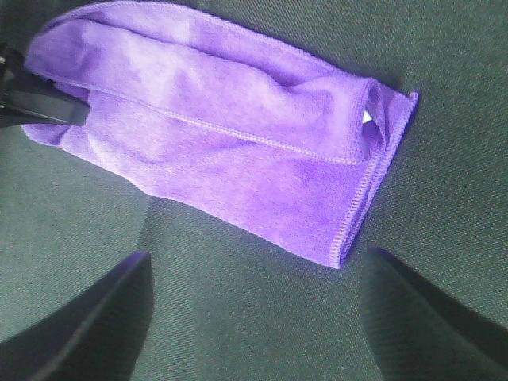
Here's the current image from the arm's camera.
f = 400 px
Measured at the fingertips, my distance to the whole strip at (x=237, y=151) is 16.2 centimeters.
